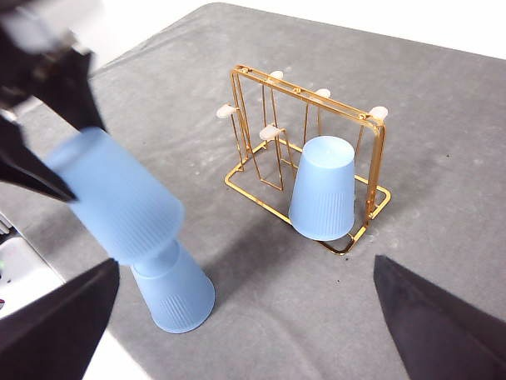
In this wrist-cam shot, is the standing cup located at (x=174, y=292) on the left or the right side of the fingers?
left
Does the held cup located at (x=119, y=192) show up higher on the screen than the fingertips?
yes
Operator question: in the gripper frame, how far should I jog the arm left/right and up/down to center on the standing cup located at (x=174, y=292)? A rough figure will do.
8 centimetres left / 19 centimetres down
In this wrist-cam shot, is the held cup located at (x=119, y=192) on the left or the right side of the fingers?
left
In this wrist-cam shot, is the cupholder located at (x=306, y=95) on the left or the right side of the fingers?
right
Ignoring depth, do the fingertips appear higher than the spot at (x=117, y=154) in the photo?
no
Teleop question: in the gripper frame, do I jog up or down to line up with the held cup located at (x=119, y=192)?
down
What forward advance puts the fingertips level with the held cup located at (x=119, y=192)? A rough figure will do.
17 centimetres
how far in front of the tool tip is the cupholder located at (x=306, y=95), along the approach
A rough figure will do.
34 centimetres
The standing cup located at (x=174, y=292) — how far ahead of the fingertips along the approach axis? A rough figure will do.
23 centimetres
